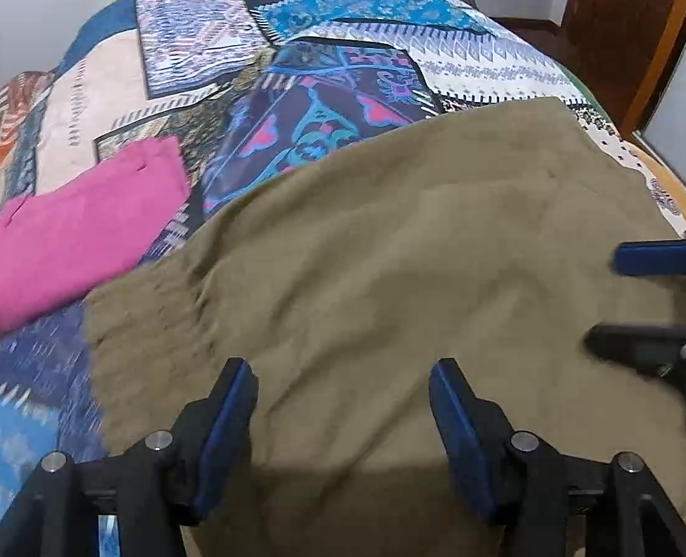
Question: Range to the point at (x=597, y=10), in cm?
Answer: 129.9 cm

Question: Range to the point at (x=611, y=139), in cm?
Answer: 31.3 cm

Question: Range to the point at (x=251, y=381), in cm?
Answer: 10.9 cm

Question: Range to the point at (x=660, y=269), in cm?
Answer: 14.1 cm

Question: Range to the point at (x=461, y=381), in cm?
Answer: 9.8 cm

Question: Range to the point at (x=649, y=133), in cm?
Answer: 96.5 cm

